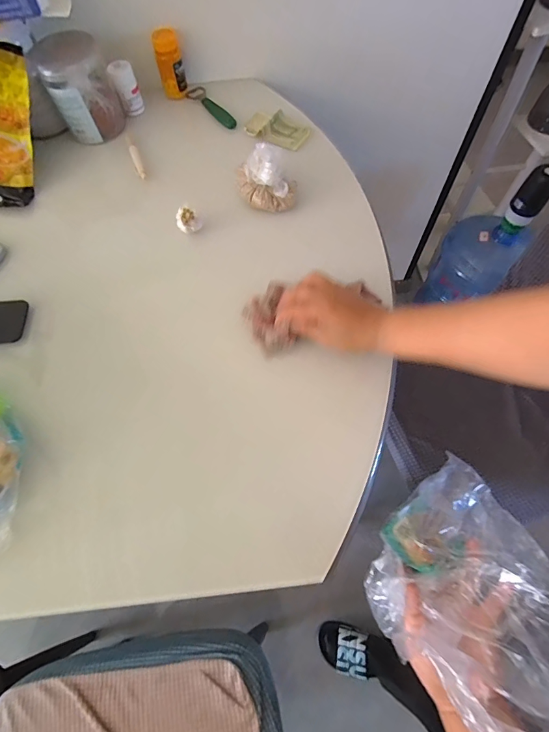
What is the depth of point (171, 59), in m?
0.662
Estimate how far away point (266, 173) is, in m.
0.530
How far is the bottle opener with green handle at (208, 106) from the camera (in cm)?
69.4
